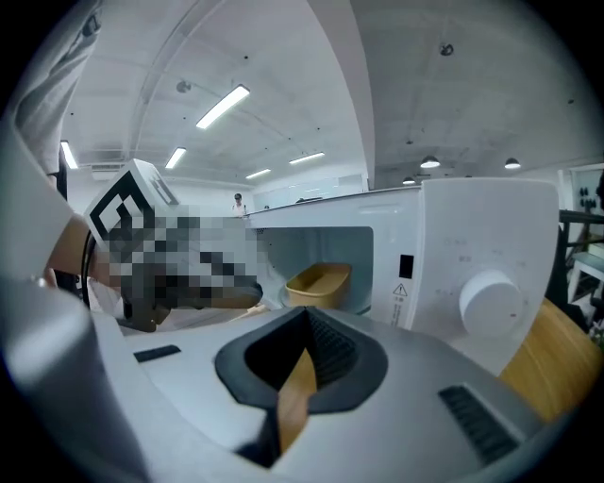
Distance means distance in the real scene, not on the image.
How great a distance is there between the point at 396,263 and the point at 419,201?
57 mm

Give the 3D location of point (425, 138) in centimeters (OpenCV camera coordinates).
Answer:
(327.4, -274.5, 276.4)

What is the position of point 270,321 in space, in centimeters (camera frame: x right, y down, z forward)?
(-2.3, 5.3, 8.0)

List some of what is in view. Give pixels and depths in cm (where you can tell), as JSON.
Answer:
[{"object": "container", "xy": [319, 282], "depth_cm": 35.6}, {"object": "round dial", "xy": [490, 303]}]

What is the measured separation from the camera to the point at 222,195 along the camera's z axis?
5033 mm

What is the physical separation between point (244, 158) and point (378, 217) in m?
5.837

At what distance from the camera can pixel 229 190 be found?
5.280 metres

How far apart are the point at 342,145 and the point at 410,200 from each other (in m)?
5.513

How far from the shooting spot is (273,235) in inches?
14.72

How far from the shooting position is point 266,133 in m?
3.450

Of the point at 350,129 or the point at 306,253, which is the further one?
the point at 350,129

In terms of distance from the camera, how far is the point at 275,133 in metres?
3.517

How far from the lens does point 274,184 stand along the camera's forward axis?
19.183 ft

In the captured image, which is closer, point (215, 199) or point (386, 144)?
point (386, 144)

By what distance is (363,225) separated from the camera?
0.132 m

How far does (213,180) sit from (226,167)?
810mm

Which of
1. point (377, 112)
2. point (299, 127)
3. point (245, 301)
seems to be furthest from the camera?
point (299, 127)

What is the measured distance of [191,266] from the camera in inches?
4.11
